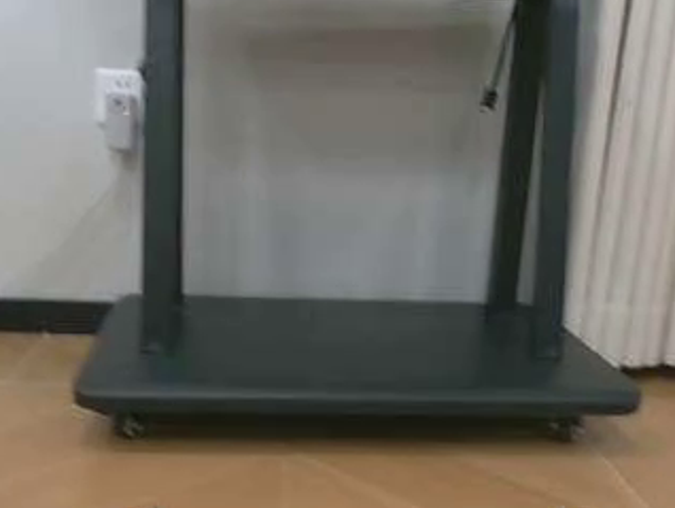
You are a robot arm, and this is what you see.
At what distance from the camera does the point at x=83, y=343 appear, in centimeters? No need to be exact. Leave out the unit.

135

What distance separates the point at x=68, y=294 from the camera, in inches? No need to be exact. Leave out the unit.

55

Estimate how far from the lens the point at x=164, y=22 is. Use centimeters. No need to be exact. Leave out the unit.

106

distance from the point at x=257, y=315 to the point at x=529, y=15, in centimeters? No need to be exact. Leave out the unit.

59

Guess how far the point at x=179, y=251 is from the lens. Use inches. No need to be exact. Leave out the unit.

49

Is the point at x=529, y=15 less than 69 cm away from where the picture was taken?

no

